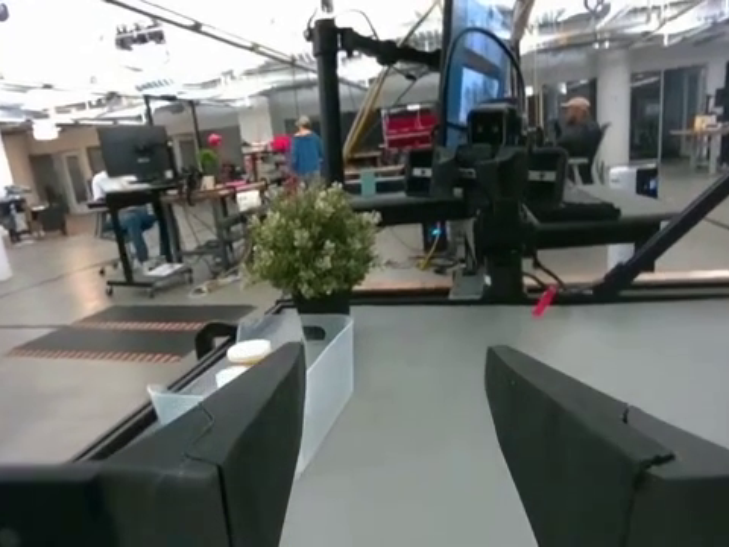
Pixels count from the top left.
which farther the spot at (614,53) vs the spot at (643,439) = spot at (614,53)
the spot at (456,476) observed depth (metres) = 0.33
3D dist the spot at (447,287) to the spot at (708,29) (metres) = 4.04
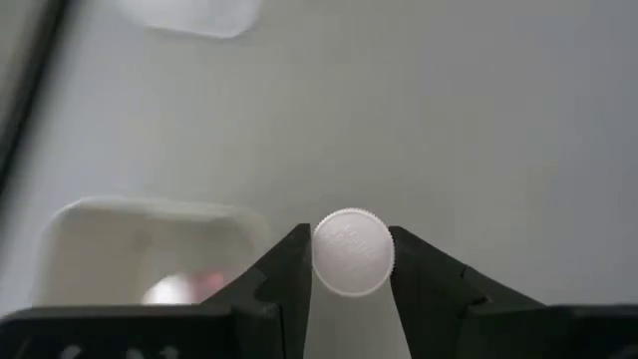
the spot at (574,177) observed depth (metres) = 0.21
3D dist the spot at (578,24) to the spot at (267,242) (metres) = 0.27
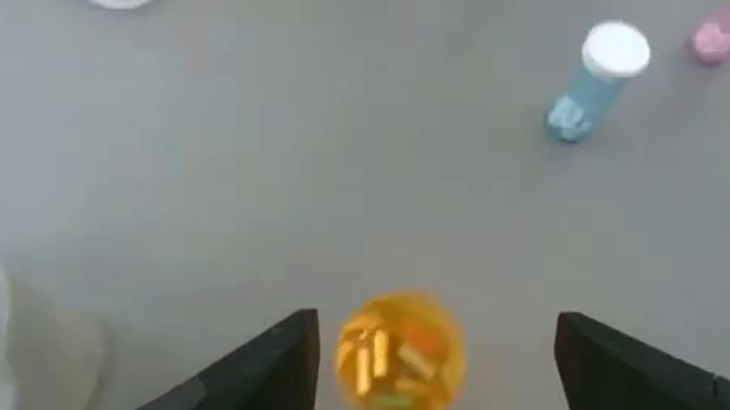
the spot at (677,245) observed depth (metres) = 0.24
3D dist the spot at (309,253) to the spot at (719,180) (metres) = 0.21
